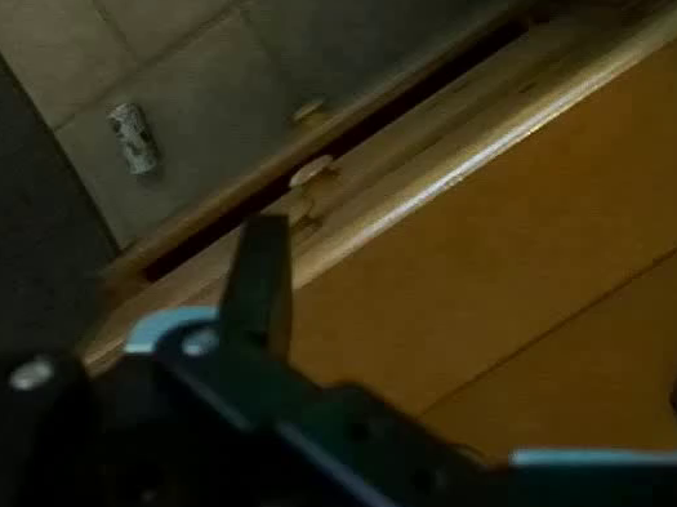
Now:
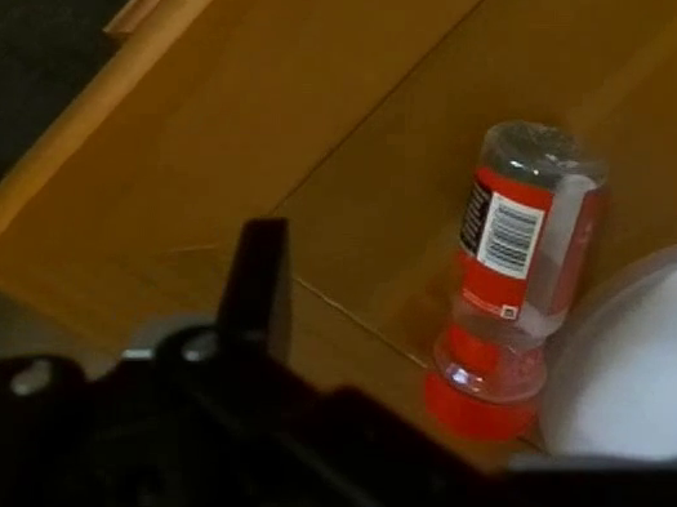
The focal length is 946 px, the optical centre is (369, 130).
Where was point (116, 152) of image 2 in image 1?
out of view
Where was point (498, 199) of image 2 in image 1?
out of view
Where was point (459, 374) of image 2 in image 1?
out of view
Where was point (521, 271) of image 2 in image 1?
out of view
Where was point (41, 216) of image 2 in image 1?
out of view
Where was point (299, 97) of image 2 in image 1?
out of view
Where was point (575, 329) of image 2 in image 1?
out of view
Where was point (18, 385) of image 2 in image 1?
on the gripper
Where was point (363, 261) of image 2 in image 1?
out of view
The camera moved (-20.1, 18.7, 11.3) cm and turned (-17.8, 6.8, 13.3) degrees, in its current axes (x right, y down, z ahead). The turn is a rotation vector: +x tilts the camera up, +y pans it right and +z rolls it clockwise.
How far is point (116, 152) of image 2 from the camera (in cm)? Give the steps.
Same point in image 1: out of view, so can't triangulate
Estimated depth ≈ 37.4 cm
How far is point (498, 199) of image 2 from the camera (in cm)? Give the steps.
Same point in image 1: out of view, so can't triangulate
Estimated depth ≈ 37.2 cm
